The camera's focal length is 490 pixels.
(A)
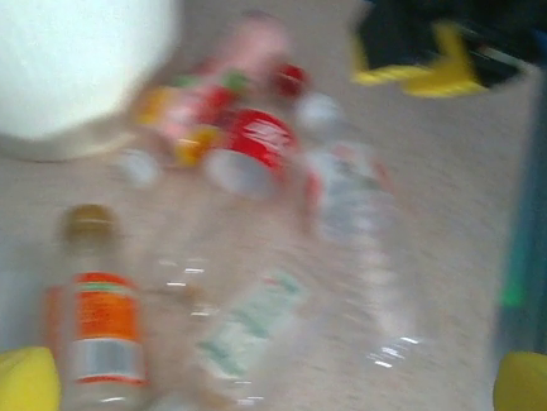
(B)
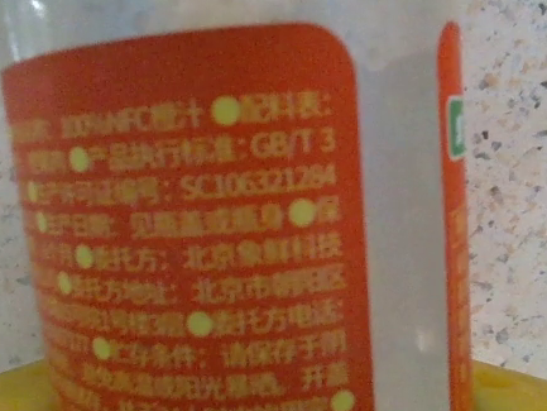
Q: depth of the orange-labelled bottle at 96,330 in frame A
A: Approximately 11.6 inches.
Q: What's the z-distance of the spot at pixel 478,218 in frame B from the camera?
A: Approximately 4.3 inches.
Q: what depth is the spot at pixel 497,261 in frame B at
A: Approximately 4.4 inches.
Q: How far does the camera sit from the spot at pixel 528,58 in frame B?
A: Approximately 4.1 inches.
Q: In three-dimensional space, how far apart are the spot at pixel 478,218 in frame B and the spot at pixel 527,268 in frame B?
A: Approximately 0.7 inches.
